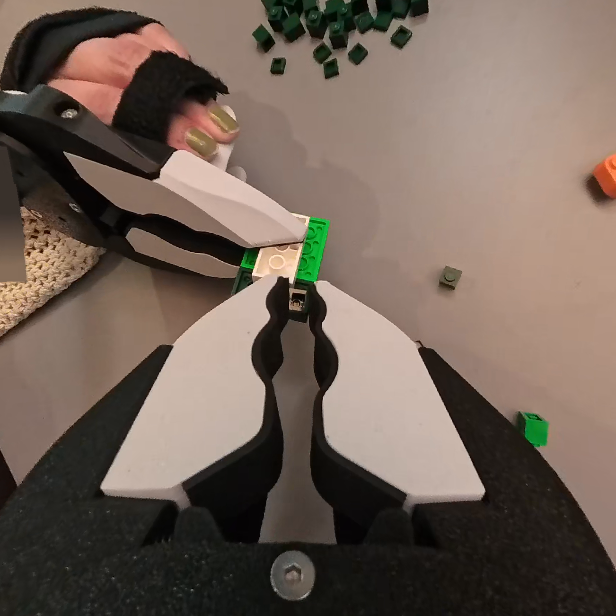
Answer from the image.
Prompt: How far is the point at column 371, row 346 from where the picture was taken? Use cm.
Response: 9.6 cm

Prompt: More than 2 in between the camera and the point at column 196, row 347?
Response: Yes

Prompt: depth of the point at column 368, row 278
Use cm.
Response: 20.3 cm

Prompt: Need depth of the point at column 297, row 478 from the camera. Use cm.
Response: 21.0 cm

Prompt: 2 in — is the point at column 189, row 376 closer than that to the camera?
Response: No

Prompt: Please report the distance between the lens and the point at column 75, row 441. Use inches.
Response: 2.7 in

